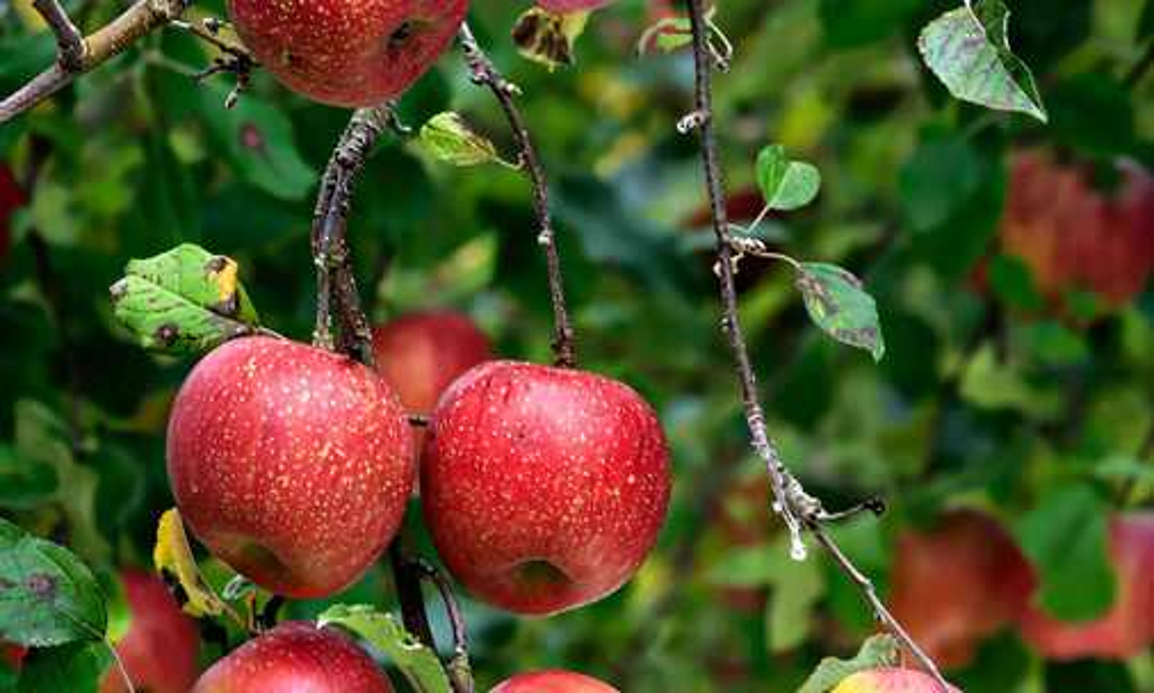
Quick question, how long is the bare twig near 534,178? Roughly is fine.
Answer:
It's 0.11 m long.
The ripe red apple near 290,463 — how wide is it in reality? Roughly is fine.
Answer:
0.08 m wide.
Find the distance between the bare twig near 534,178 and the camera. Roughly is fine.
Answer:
Close to 1.00 m.
